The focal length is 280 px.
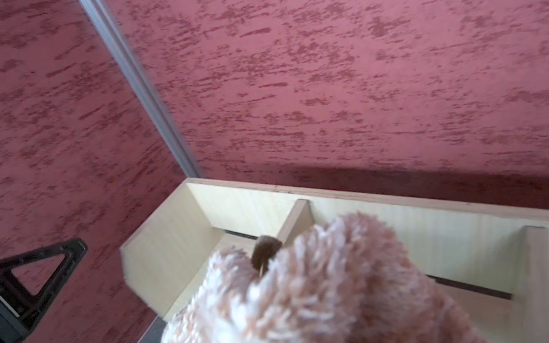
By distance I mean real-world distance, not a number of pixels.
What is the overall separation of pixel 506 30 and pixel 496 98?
79 millimetres

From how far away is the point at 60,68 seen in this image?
595 mm

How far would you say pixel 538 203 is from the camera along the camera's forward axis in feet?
1.416

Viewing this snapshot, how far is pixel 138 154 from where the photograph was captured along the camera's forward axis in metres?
0.725

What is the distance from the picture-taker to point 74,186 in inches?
24.18

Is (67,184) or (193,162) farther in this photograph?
(193,162)

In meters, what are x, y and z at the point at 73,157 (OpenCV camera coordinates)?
(-0.430, -0.025, 0.613)

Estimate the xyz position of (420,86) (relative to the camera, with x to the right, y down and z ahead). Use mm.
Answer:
(212, -113, 417)

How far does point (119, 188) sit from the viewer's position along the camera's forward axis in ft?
2.265

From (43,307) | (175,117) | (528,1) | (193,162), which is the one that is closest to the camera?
(43,307)

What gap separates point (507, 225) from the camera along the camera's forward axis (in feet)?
0.655

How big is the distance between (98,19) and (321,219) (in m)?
0.644

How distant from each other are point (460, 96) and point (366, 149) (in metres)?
0.166

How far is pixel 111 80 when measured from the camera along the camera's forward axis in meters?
0.674

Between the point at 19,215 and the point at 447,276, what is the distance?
71.4 cm

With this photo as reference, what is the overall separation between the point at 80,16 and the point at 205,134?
13.10 inches

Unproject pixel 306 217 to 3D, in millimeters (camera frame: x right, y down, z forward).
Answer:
(34, 45, 292)

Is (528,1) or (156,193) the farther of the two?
(156,193)

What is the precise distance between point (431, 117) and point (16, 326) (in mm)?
536

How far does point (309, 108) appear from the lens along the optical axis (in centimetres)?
53.2

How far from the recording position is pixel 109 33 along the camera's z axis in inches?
25.52

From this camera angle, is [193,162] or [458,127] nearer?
[458,127]

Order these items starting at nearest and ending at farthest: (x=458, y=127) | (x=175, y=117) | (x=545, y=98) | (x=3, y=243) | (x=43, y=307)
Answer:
(x=43, y=307) < (x=545, y=98) < (x=458, y=127) < (x=3, y=243) < (x=175, y=117)
